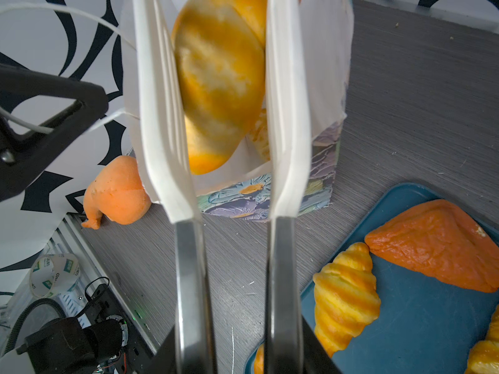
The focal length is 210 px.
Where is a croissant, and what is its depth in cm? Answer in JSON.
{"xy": [347, 299], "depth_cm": 26.2}
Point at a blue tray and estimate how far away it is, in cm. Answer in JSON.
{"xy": [428, 328], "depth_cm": 26.4}
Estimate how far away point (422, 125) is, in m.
0.314
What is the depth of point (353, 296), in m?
0.262
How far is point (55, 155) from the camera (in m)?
0.132
